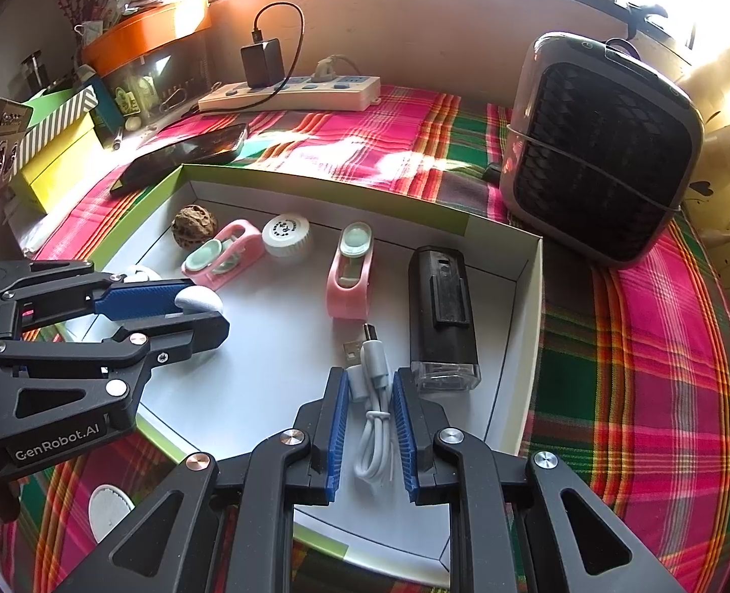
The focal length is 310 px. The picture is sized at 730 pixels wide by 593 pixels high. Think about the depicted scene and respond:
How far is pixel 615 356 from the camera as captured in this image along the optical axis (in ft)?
0.421

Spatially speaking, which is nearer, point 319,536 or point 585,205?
point 319,536

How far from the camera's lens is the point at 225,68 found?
439 mm

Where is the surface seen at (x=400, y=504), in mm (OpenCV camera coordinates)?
(13, 80, 100)

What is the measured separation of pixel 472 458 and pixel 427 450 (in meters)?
0.012

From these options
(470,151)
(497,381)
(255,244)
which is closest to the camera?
(497,381)

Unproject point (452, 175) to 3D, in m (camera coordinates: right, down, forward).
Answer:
(0.066, -0.092, 0.216)

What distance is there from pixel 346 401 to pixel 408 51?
0.463 meters

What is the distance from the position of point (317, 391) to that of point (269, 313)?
0.157ft

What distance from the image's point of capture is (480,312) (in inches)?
5.74

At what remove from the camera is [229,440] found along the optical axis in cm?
11.5

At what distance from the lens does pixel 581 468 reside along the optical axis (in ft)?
0.325

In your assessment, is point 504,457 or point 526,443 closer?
point 504,457

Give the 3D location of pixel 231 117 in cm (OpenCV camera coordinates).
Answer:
(-17.6, -23.6, 33.2)

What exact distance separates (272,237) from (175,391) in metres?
0.094

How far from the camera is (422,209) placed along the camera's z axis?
14.7 cm

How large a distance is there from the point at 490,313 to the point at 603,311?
0.263ft

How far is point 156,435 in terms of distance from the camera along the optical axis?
0.087m

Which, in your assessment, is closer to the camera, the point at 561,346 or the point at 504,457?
the point at 504,457

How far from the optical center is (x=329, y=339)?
0.142 m

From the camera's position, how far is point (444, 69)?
0.345 metres

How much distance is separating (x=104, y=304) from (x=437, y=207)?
16.7 cm

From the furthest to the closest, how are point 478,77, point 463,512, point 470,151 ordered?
point 478,77, point 470,151, point 463,512
